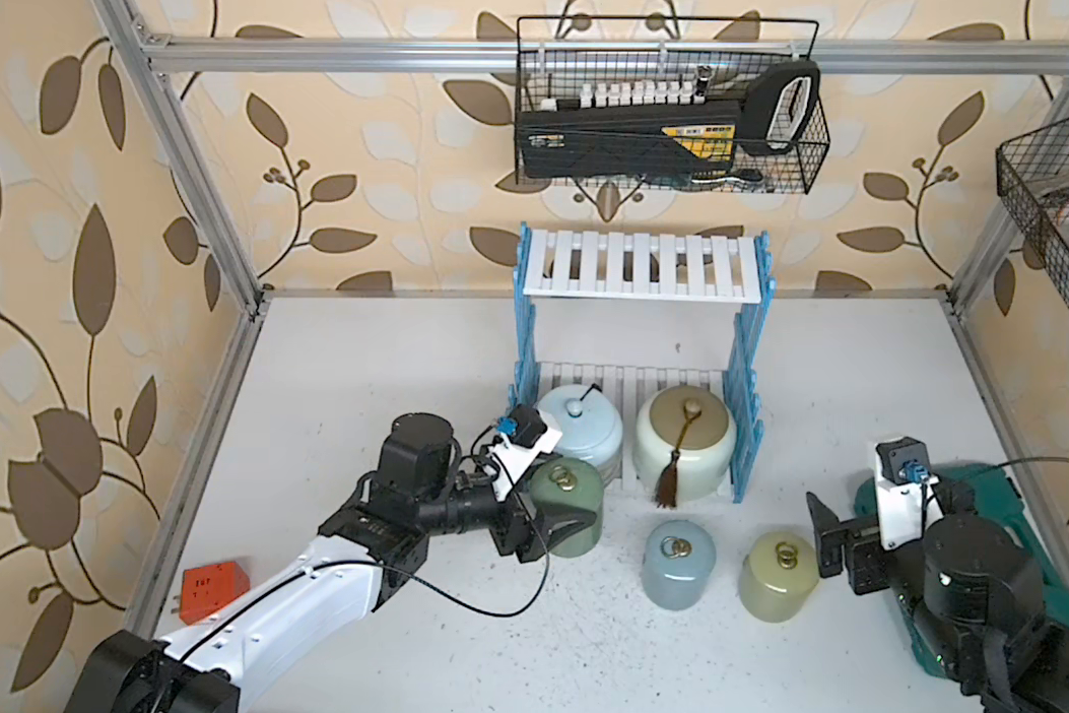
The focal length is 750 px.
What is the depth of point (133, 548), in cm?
96.5
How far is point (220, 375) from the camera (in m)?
1.19
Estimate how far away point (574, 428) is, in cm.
90.8
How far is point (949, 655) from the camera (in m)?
0.54
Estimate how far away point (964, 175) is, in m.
1.09
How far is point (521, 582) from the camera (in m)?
0.92
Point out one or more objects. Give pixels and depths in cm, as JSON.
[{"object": "blue tea canister", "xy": [678, 556], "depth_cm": 84.5}, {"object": "yellow-green tea canister", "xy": [780, 571], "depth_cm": 83.8}, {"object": "black yellow tool box", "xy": [605, 138], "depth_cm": 84.3}, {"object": "cream jar with tassel", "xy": [685, 437], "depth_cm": 90.7}]
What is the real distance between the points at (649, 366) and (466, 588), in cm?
42.0
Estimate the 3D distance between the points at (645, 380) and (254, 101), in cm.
66.3
